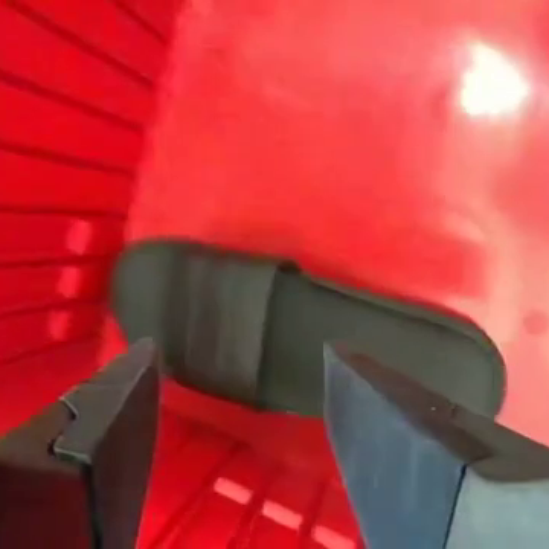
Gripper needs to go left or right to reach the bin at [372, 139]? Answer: right
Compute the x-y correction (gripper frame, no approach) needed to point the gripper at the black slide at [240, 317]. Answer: right by 1.2 centimeters, then down by 7.8 centimeters
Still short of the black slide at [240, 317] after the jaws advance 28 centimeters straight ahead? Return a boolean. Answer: false
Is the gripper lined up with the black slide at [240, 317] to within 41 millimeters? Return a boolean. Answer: false
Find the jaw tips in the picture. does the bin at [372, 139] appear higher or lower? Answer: higher
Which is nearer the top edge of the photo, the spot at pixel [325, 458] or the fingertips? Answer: the fingertips
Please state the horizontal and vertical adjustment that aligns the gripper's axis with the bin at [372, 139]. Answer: right by 9.4 centimeters, then up by 3.2 centimeters
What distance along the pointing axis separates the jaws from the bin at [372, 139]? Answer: 22.4 centimeters
